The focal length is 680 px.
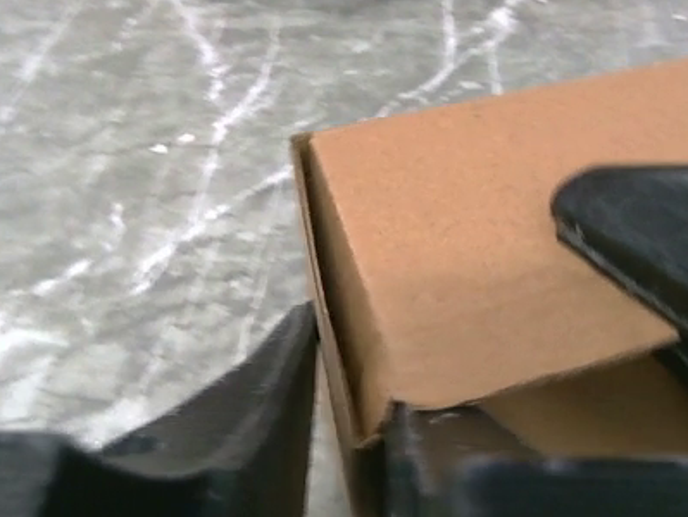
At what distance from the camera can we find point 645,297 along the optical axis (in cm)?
10.0

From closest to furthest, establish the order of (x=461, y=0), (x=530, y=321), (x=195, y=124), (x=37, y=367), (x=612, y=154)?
(x=530, y=321), (x=612, y=154), (x=37, y=367), (x=195, y=124), (x=461, y=0)

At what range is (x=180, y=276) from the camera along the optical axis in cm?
21.8

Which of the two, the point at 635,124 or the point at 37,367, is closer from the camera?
the point at 635,124

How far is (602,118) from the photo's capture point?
0.14m

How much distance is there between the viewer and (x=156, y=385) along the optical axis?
19.7 centimetres

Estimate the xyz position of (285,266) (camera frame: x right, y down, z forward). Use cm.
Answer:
(-1.9, 0.2, 22.4)

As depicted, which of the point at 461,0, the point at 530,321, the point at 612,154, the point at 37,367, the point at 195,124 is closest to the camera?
the point at 530,321

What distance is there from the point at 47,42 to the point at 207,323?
0.14 m

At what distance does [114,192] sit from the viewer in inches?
9.18

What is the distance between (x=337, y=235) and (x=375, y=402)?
35 mm

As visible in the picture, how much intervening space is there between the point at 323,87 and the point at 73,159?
0.329 ft

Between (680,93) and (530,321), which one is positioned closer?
(530,321)

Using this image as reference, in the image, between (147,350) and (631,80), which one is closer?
(631,80)

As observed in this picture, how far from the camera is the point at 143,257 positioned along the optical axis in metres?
0.22

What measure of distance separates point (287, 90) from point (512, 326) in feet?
0.63

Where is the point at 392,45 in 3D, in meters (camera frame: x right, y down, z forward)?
(0.022, -0.094, 0.296)

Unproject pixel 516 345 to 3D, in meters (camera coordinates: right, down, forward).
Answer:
(0.026, 0.013, 0.102)

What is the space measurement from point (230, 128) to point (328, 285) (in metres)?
0.13

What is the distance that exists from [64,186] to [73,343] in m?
0.06

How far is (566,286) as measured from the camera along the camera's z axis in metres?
0.11

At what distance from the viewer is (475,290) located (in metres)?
0.11

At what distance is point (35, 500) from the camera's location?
0.04 metres
